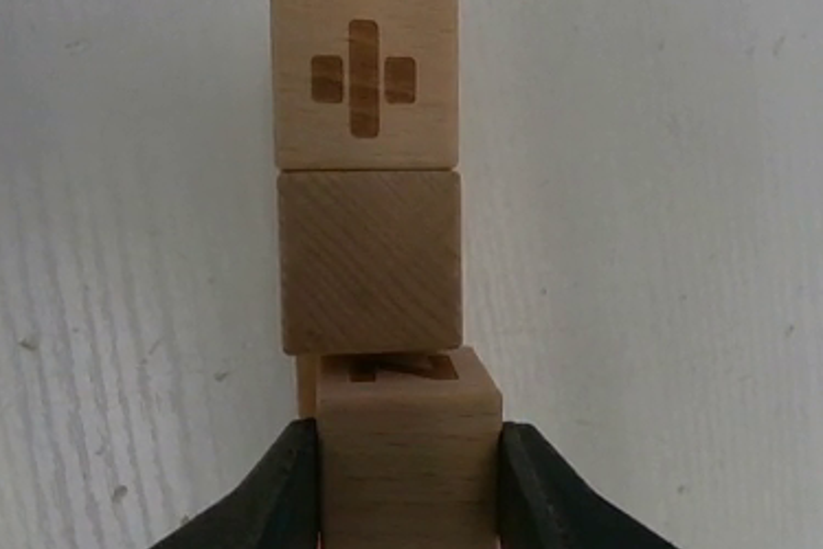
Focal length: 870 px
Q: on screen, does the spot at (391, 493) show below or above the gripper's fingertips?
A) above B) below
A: B
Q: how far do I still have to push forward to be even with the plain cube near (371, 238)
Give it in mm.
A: 17 mm
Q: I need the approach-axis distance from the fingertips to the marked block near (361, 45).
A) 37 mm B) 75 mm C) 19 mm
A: A
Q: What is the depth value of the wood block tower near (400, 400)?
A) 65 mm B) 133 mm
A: B
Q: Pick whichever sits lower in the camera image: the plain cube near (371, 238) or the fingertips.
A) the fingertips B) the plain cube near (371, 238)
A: A
